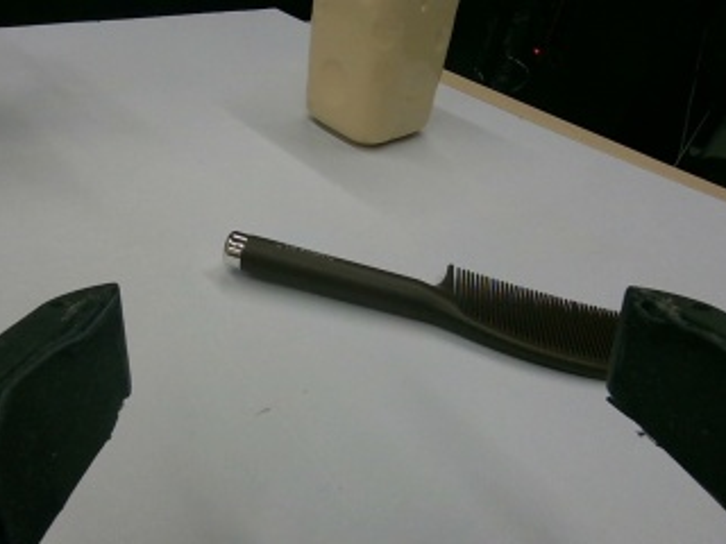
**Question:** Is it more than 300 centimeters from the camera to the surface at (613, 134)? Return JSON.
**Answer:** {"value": false}

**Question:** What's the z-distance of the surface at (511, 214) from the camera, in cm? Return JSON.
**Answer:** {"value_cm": 33}

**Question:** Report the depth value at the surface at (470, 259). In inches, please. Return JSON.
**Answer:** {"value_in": 11}

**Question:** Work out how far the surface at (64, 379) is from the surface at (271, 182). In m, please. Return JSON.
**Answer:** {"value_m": 0.27}

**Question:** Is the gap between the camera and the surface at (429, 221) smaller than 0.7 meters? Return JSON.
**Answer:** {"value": true}

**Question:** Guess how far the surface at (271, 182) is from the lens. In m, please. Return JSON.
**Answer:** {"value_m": 0.32}

